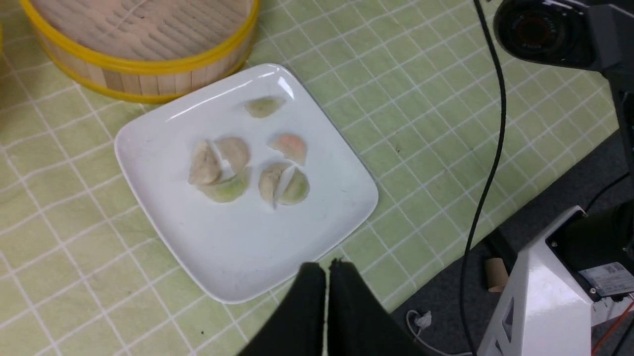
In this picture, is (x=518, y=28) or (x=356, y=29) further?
(x=356, y=29)

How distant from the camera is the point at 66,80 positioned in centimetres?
50.1

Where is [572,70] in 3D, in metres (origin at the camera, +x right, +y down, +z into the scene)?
(0.411, -0.183, 0.729)

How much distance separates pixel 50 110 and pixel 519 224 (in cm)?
149.0

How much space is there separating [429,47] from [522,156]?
208 millimetres

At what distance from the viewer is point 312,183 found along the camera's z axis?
0.53m

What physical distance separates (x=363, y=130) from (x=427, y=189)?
11.3 centimetres

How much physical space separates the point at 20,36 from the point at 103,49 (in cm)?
10.0

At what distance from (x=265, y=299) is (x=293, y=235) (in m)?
0.08

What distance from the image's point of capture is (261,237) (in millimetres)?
488

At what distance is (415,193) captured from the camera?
56.8 centimetres

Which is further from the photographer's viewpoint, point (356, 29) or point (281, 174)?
point (356, 29)

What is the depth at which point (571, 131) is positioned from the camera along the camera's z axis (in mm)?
679

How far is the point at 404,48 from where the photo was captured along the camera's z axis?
65.2cm

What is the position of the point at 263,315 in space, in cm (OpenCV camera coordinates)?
(-5.8, 13.7, 46.3)

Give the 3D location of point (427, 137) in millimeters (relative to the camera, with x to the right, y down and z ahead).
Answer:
(146, -62, 605)

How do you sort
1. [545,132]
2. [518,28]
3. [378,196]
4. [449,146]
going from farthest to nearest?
[545,132] > [449,146] > [378,196] > [518,28]

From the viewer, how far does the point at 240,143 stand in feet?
1.71

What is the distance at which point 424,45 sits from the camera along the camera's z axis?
665 millimetres

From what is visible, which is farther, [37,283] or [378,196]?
[378,196]

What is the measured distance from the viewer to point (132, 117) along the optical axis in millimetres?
505

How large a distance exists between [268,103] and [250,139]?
0.05 metres

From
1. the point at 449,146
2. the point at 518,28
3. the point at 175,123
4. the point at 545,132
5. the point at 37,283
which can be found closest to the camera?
the point at 518,28
